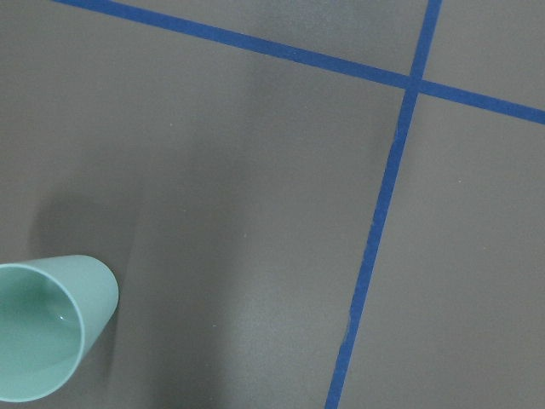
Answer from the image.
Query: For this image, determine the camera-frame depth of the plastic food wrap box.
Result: I'd need a view that shows the plastic food wrap box, and this one doesn't.
